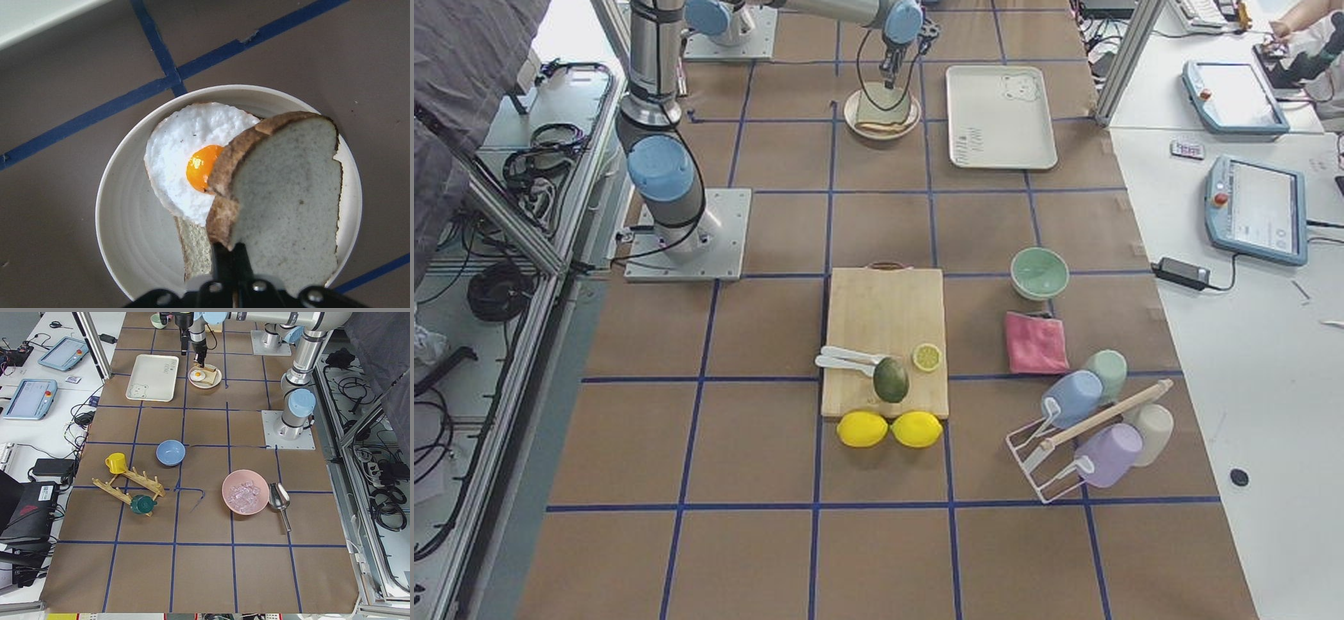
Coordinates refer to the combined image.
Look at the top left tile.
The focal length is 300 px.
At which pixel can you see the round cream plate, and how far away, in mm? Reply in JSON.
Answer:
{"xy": [122, 225], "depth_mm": 230}

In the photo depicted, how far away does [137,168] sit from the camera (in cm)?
22.5

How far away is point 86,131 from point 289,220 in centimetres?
15.7

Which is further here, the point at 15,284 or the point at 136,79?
the point at 15,284

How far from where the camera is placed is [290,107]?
0.690ft

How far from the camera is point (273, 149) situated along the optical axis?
14.3 centimetres

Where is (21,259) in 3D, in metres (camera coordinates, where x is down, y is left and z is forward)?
(0.086, 0.151, 0.242)

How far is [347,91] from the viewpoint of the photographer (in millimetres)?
232

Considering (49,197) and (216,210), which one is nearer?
(216,210)

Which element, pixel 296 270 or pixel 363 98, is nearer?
pixel 296 270

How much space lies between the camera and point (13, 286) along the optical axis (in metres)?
0.247

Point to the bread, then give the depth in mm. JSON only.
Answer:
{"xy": [288, 200], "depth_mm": 157}

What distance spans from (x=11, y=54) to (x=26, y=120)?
0.152 feet

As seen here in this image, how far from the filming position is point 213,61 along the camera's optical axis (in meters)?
0.218

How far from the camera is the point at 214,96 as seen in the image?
0.205m

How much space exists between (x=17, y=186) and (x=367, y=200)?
0.284m

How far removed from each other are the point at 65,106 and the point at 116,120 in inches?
1.47

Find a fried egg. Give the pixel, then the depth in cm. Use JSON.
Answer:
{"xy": [193, 161], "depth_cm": 20.3}

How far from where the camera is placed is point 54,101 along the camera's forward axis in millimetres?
215

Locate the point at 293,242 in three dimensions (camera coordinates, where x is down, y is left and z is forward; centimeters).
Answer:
(4.9, -4.8, 16.6)
